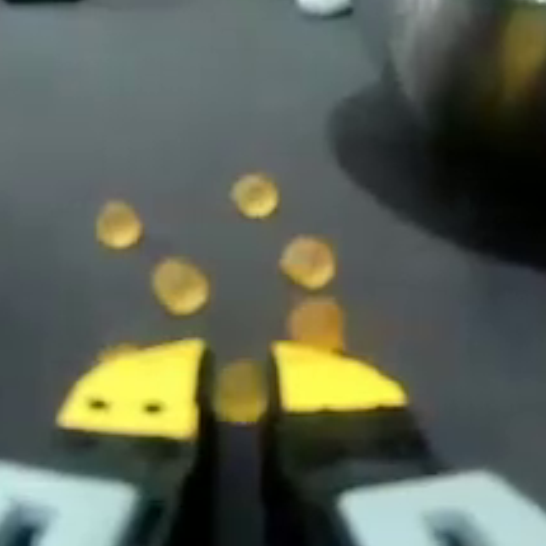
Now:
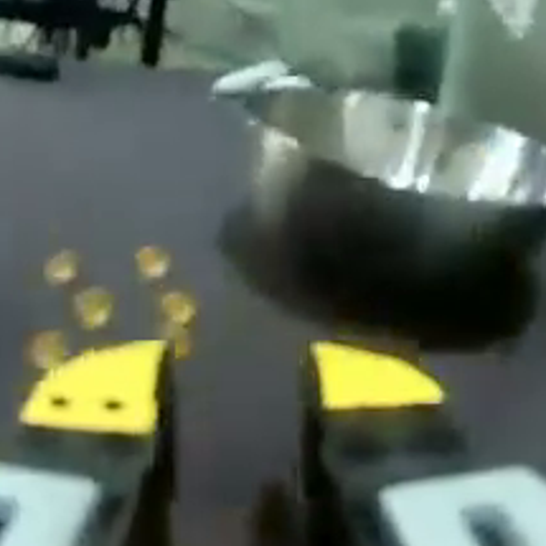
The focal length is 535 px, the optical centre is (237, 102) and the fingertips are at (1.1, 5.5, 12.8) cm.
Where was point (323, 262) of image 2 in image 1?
[483, 160]
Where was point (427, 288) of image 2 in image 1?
out of view
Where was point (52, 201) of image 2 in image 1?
[104, 143]
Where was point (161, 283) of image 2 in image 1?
[273, 224]
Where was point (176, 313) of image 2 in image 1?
[308, 274]
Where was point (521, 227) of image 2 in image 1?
out of view
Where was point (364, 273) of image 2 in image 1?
[533, 167]
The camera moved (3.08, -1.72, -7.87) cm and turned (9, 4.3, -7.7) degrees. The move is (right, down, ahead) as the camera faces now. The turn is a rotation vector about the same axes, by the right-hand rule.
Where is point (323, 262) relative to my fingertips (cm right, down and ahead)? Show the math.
Same point in image 1: (483, 160)
Lens distortion: too large to triangulate
Depth by eye: about 25.7 cm
Right of the camera: about 4.3 cm
Down from the camera: about 8.0 cm
From the fingertips = (right, down, depth) - fingertips = (4.3, 8.0, 25.7) - (1.1, 5.5, 12.8) = (3.2, 2.5, 12.9) cm
Would closing now pinch that exact spot? no
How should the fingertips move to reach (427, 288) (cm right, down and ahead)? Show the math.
Same point in image 1: out of view, so can't triangulate
Depth by eye: about 23.4 cm
Right of the camera: about 9.1 cm
Down from the camera: about 8.9 cm
From the fingertips = (right, down, depth) - fingertips = (9.1, 8.9, 23.4) - (1.1, 5.5, 12.8) = (8.0, 3.4, 10.6) cm
Would closing now pinch that exact spot? no
